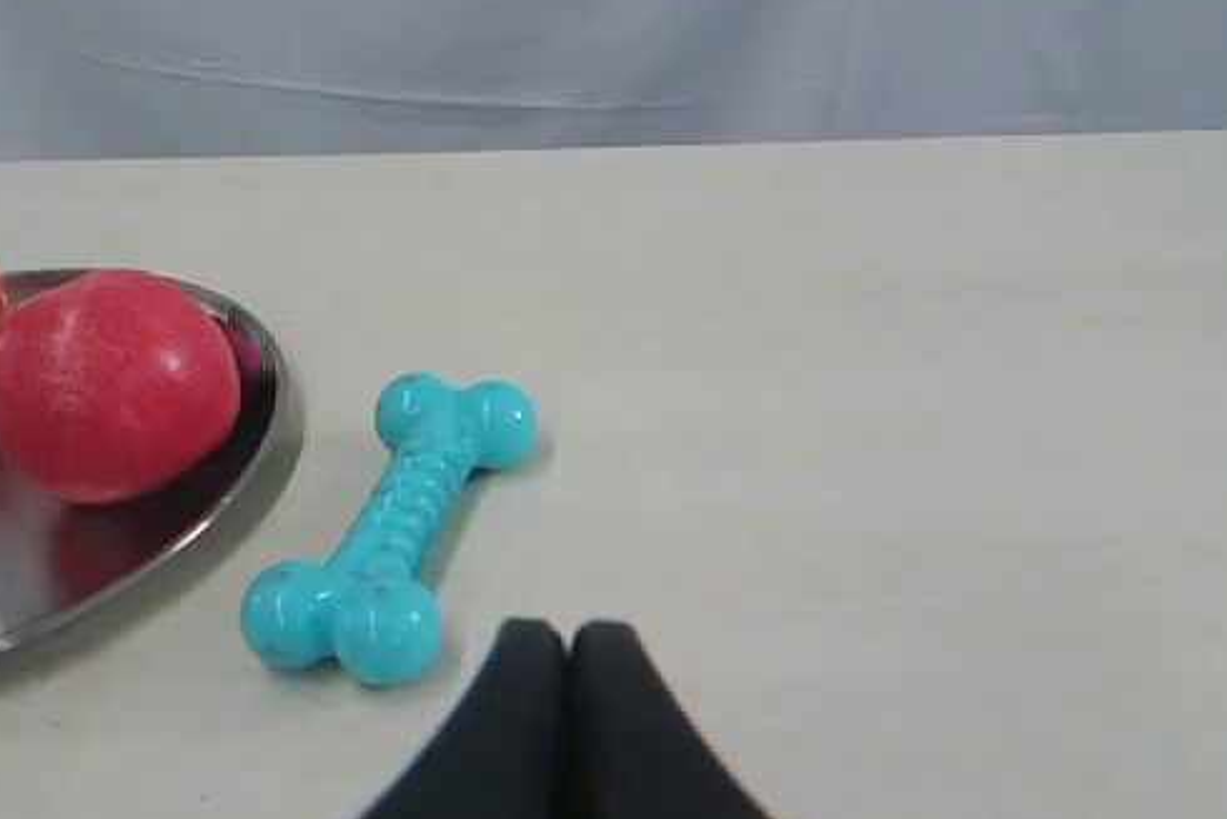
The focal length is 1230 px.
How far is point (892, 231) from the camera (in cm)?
58.7
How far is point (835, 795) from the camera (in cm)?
32.7
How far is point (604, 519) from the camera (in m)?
0.424
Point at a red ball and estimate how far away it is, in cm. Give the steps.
Pixel: (103, 376)
Edges: (57, 289), (157, 488)
Span in pixels = √((157 - 57)² + (488 - 289)²) = 223 px
Physical span ≈ 7.4 cm
Distance = focal length × physical span / span in pixels = 1230 × 7.4 / 223 = 40.8 cm
